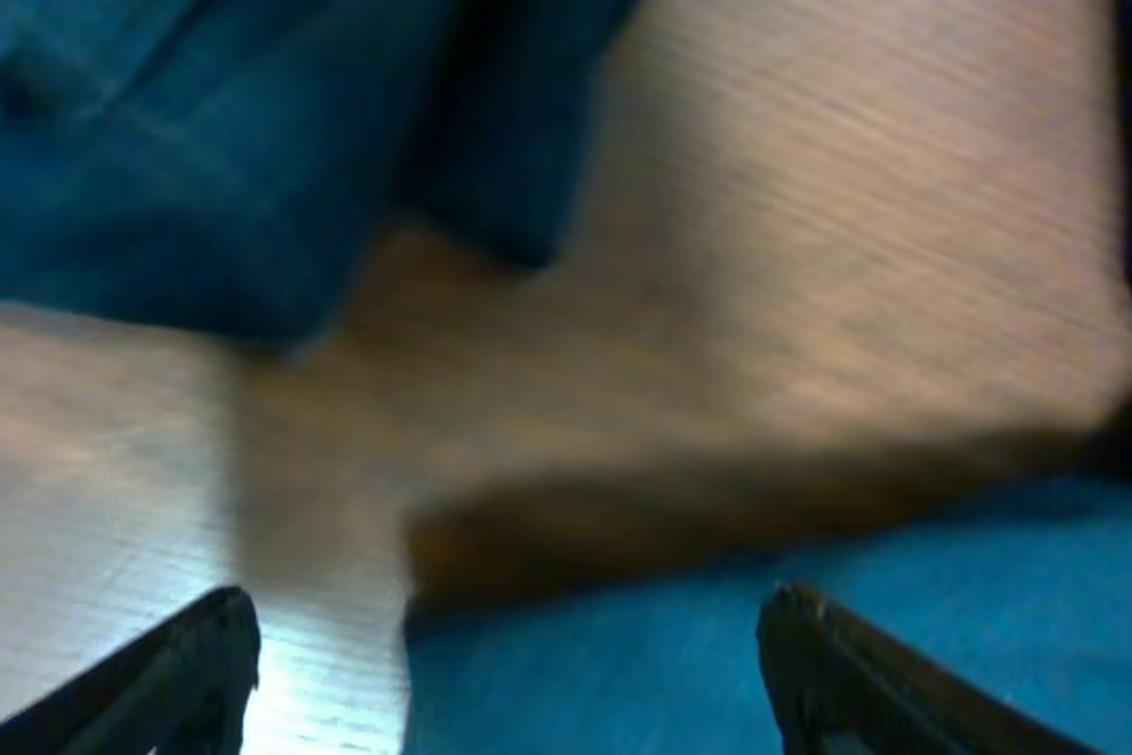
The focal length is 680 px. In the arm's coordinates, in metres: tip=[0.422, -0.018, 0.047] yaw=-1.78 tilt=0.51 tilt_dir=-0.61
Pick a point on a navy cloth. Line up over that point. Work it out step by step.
Navy cloth: pixel (24, 202)
Spot straight below the gripper: (451, 533)
Error right in the image ~ -0.075 m
Error up in the image ~ 0.063 m
Image right, in the arm's axes = (cos(yaw), sin(yaw)) = (cos(-1.78), sin(-1.78)) = (-0.208, -0.978)
Image up, in the arm's axes = (-sin(yaw), cos(yaw)) = (0.978, -0.208)
Move = error right * image right + error up * image up = -0.075 * (-0.208, -0.978) + 0.063 * (0.978, -0.208) = (0.077, 0.060) m
New position = tip + move = (0.422, -0.018) + (0.077, 0.060) = (0.499, 0.042) m
Distance to move = sqrt(0.077**2 + 0.060**2) = 0.098 m
Lined up to begin with (within 0.02 m)? 0.098 >= 0.02, so no
